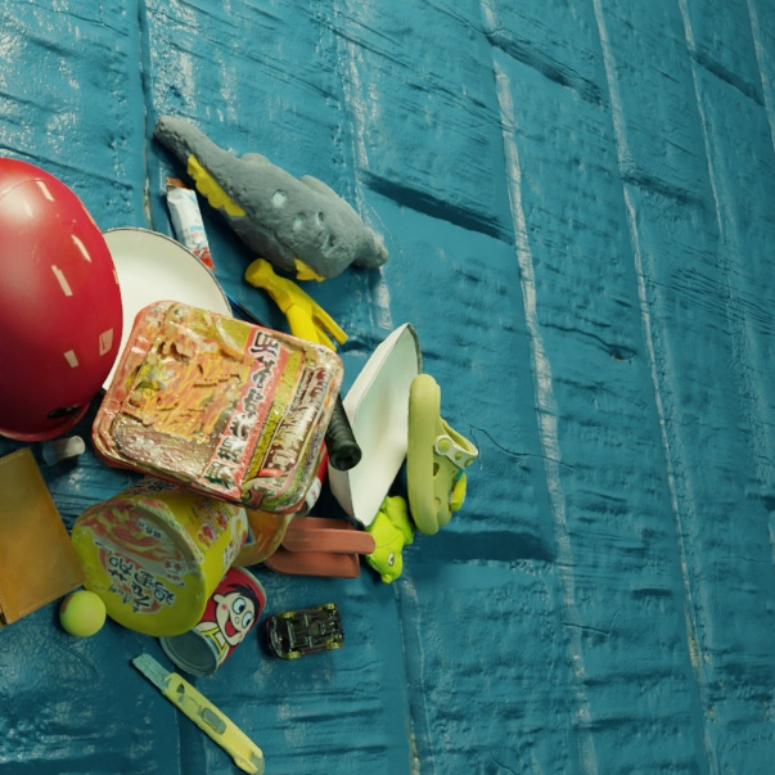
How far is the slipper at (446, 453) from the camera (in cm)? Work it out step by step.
Opposite edges: (431, 375), (424, 534)
Physical size across the view: about 18.0 cm
Apparent size = sqrt((431 - 424)^2 + (534 - 375)^2) = 159 px
Focal length: about 1180 px
Depth = focal length * physical size / apparent size = 1180 * 18.0 / 159 = 133.6 cm
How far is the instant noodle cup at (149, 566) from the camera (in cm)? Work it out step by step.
Opposite edges: (188, 490), (110, 619)
Physical size across the view: about 13.4 cm
Apparent size = sqrt((188 - 110)^2 + (619 - 490)^2) = 151 px
Depth = focal length * physical size / apparent size = 1180 * 13.4 / 151 = 104.7 cm
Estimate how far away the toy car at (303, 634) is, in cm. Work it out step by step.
Opposite edges: (265, 640), (342, 625)
Physical size across the view: about 8.0 cm
Apparent size = sqrt((342 - 265)^2 + (640 - 625)^2) = 78 px
Depth = focal length * physical size / apparent size = 1180 * 8.0 / 78 = 121.0 cm
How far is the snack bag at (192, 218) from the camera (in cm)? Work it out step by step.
Opposite edges: (166, 178), (211, 269)
Physical size across the view: about 10.6 cm
Apparent size = sqrt((211 - 166)^2 + (269 - 178)^2) = 102 px
Depth = focal length * physical size / apparent size = 1180 * 10.6 / 102 = 122.6 cm
